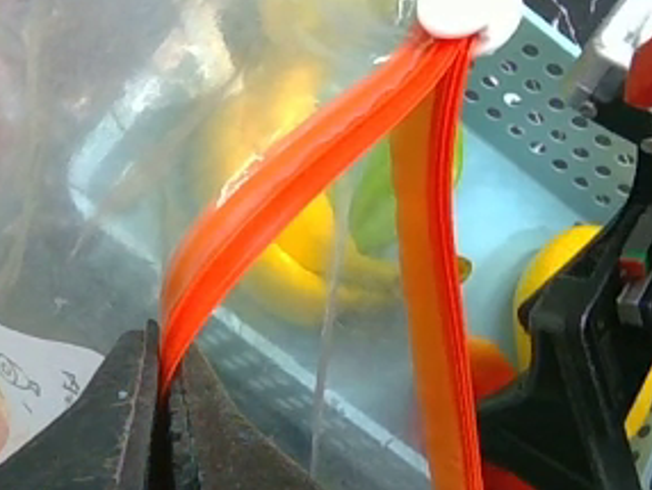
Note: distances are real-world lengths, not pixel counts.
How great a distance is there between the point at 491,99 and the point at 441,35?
33.8 centimetres

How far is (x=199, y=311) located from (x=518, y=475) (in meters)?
0.26

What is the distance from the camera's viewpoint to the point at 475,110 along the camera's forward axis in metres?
0.49

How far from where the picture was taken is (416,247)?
18.5 cm

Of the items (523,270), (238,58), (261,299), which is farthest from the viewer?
(523,270)

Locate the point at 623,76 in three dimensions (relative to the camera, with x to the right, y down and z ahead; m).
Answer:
(0.082, -0.048, 0.268)

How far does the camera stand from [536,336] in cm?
29.4

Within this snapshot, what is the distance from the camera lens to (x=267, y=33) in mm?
165

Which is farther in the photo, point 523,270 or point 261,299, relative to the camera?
point 523,270

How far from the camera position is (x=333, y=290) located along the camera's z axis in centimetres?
38.0

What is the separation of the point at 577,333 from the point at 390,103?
0.512ft

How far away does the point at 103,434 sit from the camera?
0.316 ft

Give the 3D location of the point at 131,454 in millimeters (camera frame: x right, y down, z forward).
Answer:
(-20, 22, 91)

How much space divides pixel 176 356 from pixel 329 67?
0.197ft

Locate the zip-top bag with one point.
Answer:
[33,124]

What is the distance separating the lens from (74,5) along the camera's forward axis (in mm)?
195

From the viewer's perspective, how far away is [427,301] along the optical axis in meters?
0.20
